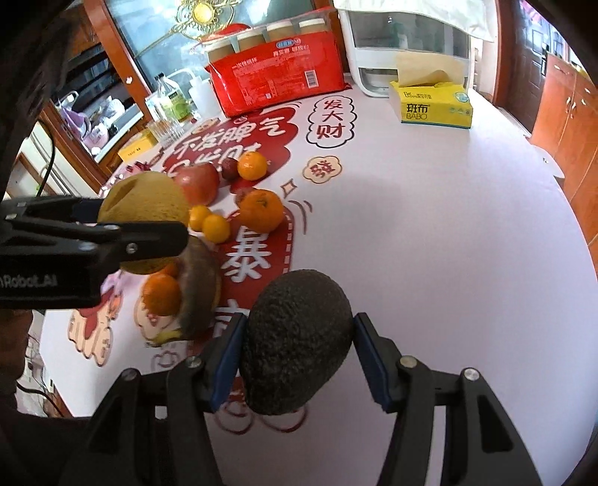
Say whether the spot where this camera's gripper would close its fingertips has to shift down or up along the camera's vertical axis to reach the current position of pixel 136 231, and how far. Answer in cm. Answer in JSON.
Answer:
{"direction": "up", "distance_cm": 4.8}

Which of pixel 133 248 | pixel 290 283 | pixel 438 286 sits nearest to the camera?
pixel 133 248

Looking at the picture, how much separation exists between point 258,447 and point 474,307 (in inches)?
8.54

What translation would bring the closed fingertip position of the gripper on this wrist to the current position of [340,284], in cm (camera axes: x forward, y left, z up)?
(6.6, -3.4, 1.3)

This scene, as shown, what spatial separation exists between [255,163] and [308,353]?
9.84 inches

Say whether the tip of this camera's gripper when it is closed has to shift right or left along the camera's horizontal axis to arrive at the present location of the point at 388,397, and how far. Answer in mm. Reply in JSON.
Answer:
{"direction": "right", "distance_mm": 28}

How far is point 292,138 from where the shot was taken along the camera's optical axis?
33.3 cm

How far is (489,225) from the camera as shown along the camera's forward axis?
0.182 metres

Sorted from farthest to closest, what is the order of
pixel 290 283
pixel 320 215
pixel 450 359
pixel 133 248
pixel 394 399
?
1. pixel 320 215
2. pixel 450 359
3. pixel 290 283
4. pixel 133 248
5. pixel 394 399

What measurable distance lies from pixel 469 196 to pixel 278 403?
276 mm

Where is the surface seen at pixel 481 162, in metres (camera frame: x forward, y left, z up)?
(0.226, -0.258, 0.135)

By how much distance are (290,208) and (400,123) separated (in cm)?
24.4

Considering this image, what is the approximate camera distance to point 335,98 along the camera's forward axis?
1.285ft

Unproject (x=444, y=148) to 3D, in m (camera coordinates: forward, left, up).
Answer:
(0.252, -0.207, 0.155)

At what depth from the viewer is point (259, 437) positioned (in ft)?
0.465

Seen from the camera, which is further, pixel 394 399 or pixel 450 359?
pixel 450 359

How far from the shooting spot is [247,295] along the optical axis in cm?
21.0

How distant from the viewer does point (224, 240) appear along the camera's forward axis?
0.243 meters

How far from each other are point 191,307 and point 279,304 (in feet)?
0.411

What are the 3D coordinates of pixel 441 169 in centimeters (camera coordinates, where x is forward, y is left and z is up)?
(23.5, -18.0, 11.2)

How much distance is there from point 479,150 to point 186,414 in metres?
0.414

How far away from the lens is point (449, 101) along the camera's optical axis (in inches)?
9.31

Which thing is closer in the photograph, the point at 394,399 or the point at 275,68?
the point at 394,399

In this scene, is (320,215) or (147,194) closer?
(147,194)

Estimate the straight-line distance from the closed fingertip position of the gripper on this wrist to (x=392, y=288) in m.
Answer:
0.094

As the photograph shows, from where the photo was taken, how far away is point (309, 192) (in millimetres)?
259

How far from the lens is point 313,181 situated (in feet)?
0.880
